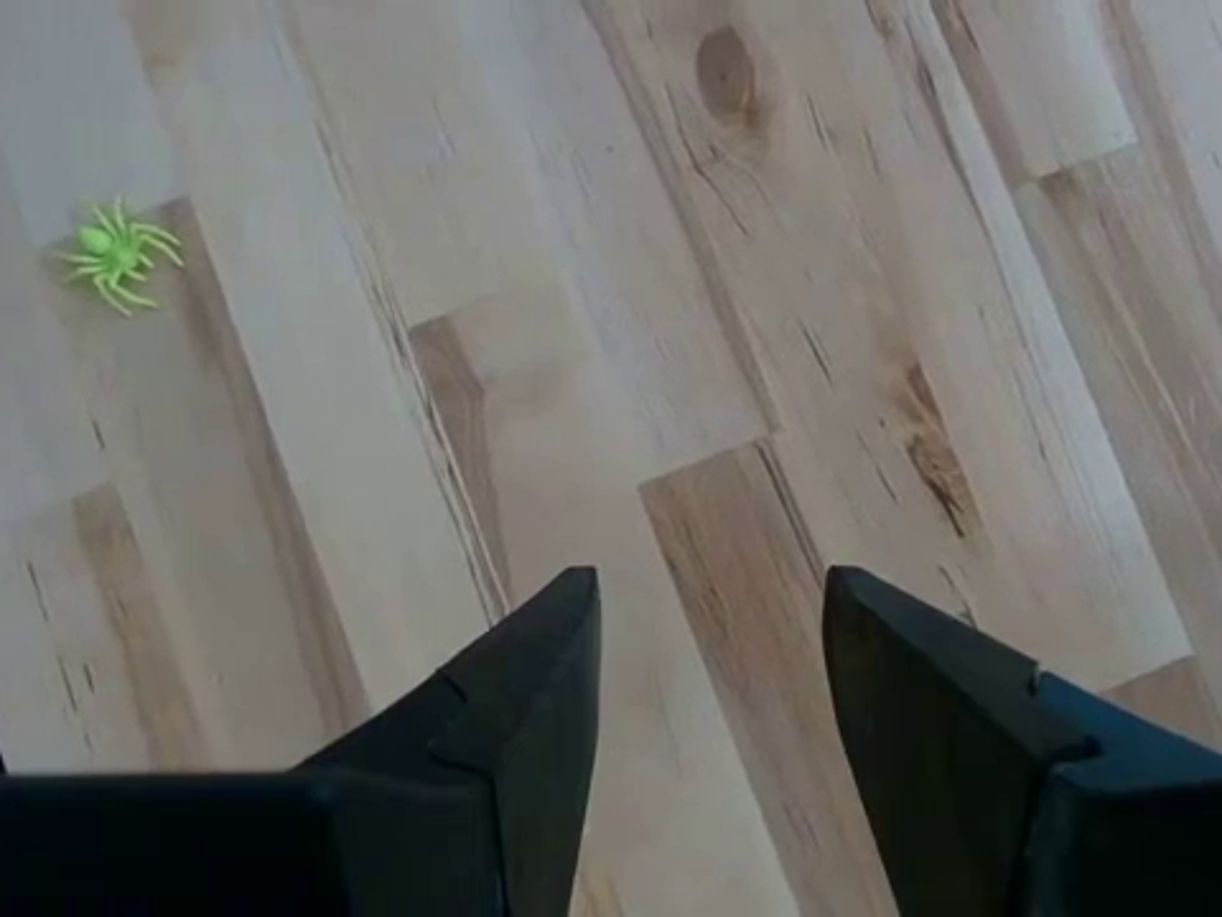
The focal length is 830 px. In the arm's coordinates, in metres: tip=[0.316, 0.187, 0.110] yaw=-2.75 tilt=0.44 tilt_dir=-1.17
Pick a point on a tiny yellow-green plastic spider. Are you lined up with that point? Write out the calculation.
Tiny yellow-green plastic spider: pixel (118, 240)
Going straight down, the gripper lands at: (691, 557)
Gap right in the image ≈ -0.160 m
Gap up in the image ≈ 0.088 m
Image right, in the arm's axes = (cos(yaw), sin(yaw)) = (cos(-2.75), sin(-2.75)) = (-0.924, -0.382)
Image up, in the arm's axes = (-sin(yaw), cos(yaw)) = (0.382, -0.924)
Move = gap right × image right + gap up × image up = -0.160 × (-0.924, -0.382) + 0.088 × (0.382, -0.924) = (0.181, -0.020) m
New position = tip + move = (0.316, 0.187) + (0.181, -0.020) = (0.497, 0.167) m
Distance to move = √(0.181² + (-0.020)²) = 0.182 m
Lined up (within 0.02 m)? 0.182 ≥ 0.02, so no
